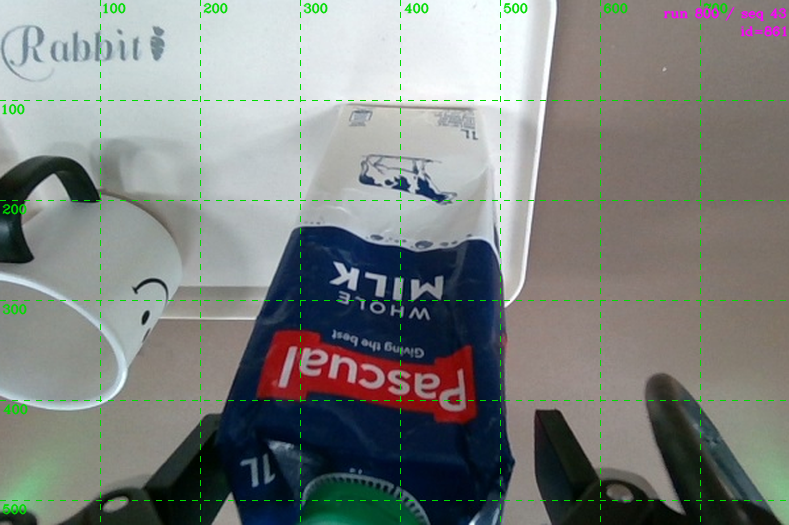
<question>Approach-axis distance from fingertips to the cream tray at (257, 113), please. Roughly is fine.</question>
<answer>roughly 12 centimetres</answer>
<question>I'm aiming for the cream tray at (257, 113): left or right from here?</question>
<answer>left</answer>
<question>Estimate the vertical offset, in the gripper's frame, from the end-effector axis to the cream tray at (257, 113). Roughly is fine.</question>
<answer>up by 11 centimetres</answer>
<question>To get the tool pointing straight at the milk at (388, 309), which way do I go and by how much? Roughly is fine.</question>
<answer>right by 0 centimetres, up by 4 centimetres</answer>
